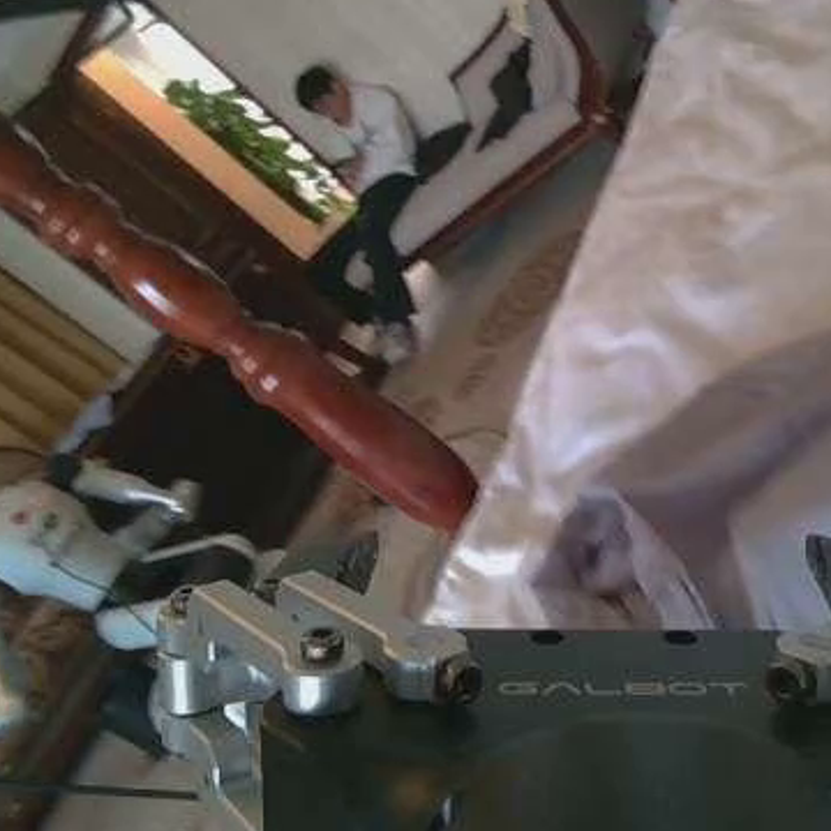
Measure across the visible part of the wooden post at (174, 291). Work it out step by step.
True size: about 7.9 cm
Endpoints: (153, 321), (197, 262)
Size in the image = sqrt((197 - 153)^2 + (321 - 262)^2) = 74 px
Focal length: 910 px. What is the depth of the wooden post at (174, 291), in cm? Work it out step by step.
Depth = focal length * true size / size in the image = 910 * 7.9 / 74 = 97.1 cm
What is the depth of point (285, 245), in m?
5.426
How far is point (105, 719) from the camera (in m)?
2.792
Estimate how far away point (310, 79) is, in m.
4.239
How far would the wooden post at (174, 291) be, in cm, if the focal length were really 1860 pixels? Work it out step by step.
Depth = focal length * true size / size in the image = 1860 * 7.9 / 74 = 198.6 cm
